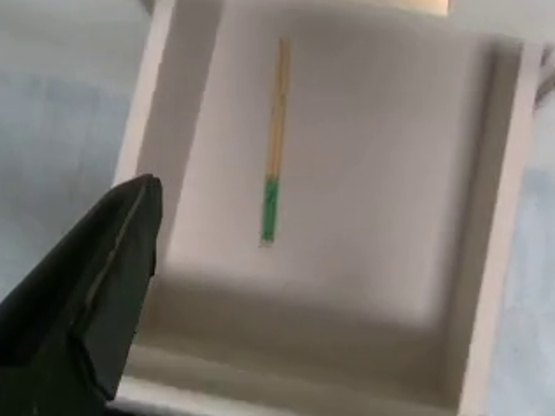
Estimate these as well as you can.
### Please report the distance between the lens and the spot at pixel (188, 41).
58.5 centimeters

### From the camera, how far is the spot at pixel (350, 220)?
63.5 centimeters

### what's the gap in depth from the spot at pixel (199, 57) to the spot at pixel (57, 123)
45.9 centimeters

### is the spot at pixel (143, 113) closer than 70 centimeters to the camera
Yes or no?
Yes

### How far from the camera would you say the spot at pixel (295, 200) is?
64.5 centimeters

### What's the depth of the spot at pixel (329, 341) in this frame?
63.5 centimeters

